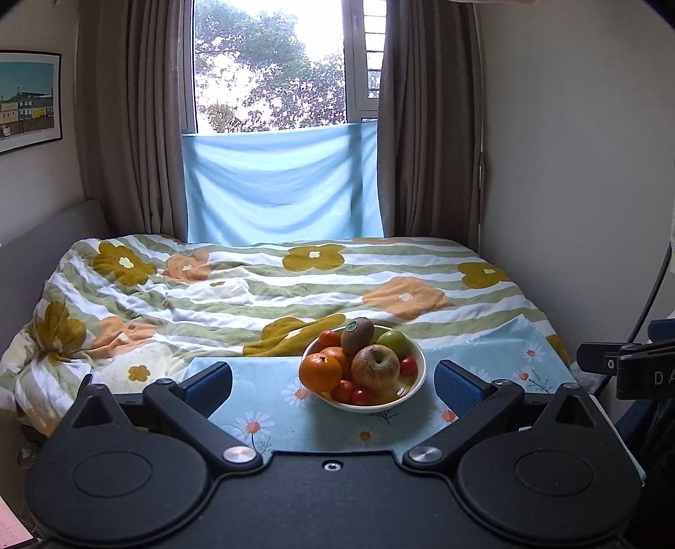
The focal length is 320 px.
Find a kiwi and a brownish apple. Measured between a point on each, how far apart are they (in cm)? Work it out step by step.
Kiwi: at (357, 334), depth ≈ 47.4 cm
Brownish apple: at (375, 366), depth ≈ 43.1 cm
Gap across the image ≈ 4.6 cm
Depth gap = 47.4 - 43.1 = 4.3 cm
Total distance = √(gap across the image² + depth gap²) = √(4.6² + 4.3²) = 6.3 cm
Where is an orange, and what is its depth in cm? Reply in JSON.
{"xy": [319, 372], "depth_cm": 41.5}
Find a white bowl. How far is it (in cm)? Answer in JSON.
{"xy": [416, 383], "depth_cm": 44.4}
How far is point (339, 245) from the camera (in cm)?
141.0
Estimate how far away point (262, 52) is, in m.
1.294
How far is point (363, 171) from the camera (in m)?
1.641
